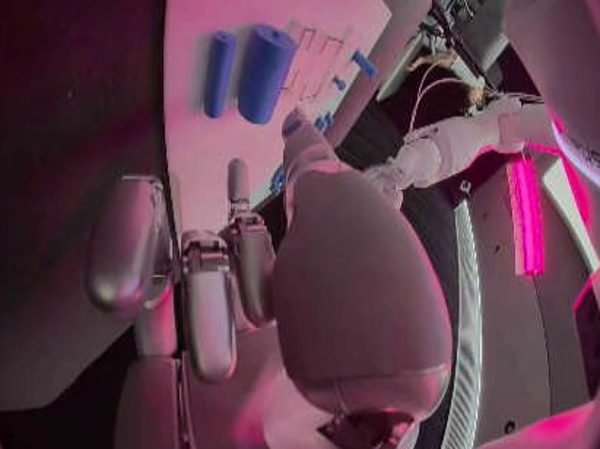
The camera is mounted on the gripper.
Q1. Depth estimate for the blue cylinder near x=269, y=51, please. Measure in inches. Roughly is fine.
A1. 4 inches

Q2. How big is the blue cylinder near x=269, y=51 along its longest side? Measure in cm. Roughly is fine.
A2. 6 centimetres

